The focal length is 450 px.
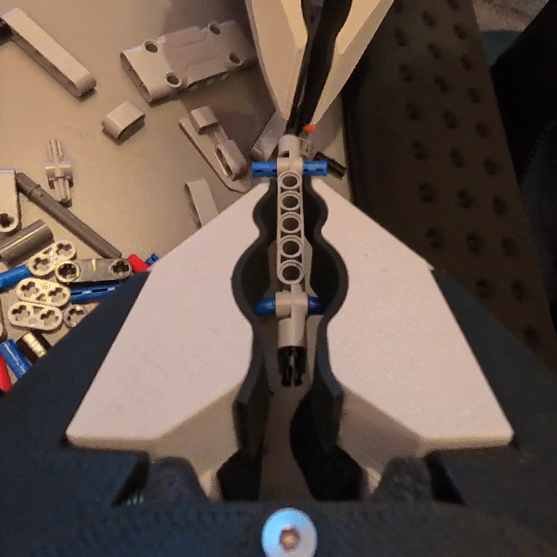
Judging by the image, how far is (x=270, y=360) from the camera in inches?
6.77

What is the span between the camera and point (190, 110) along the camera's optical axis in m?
0.18

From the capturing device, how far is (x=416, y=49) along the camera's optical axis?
0.22 meters

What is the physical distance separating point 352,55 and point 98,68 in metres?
0.10

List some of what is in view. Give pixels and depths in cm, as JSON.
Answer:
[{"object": "black studded strip", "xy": [441, 129], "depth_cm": 21.2}, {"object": "light grey holed beam", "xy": [291, 232], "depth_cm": 12.3}]

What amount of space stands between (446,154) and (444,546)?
7.59 inches

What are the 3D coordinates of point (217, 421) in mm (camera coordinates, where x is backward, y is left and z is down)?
(-71, 9, 21)

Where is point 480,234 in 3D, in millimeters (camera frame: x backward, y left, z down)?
(-206, -95, -22)

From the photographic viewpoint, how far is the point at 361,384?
7.3 centimetres

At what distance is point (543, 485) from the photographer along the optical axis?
6.0cm

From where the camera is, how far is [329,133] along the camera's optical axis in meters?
0.21

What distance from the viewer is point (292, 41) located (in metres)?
0.13

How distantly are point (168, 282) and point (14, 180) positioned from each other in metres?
0.09

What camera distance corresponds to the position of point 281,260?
0.397 feet
